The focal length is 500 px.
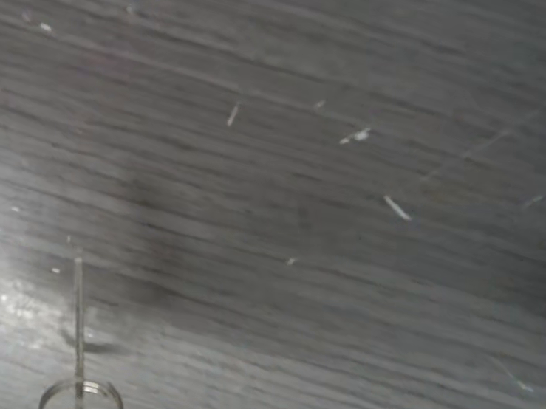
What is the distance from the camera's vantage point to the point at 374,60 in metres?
0.11

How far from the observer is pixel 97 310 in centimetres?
11.6

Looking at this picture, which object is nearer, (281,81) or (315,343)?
(281,81)

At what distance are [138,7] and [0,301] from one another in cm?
7.3

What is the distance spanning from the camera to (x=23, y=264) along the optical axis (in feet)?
0.35

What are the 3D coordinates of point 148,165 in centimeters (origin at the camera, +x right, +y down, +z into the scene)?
(-2.7, -0.8, 10.8)

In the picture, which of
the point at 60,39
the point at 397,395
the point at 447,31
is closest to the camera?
the point at 60,39

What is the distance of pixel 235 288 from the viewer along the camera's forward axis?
122 mm

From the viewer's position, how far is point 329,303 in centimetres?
12.9

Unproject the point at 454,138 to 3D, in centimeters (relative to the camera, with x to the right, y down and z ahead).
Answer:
(3.4, -1.3, 12.3)

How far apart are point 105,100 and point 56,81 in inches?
0.44

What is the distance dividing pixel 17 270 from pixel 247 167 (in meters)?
0.06

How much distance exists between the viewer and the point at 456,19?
0.12m

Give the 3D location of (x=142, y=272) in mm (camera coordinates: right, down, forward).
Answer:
(-30, 15, 115)

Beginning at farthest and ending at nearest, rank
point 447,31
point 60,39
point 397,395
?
point 397,395, point 447,31, point 60,39

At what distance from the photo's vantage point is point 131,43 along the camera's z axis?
99mm

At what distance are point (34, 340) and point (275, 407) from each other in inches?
2.41

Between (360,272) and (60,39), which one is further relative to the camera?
(360,272)

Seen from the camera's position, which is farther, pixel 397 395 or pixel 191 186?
pixel 397 395

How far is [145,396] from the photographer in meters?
0.13

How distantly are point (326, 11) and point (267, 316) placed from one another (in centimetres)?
6.5

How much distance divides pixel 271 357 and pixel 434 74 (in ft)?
0.23

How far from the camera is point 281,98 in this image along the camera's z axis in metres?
0.11
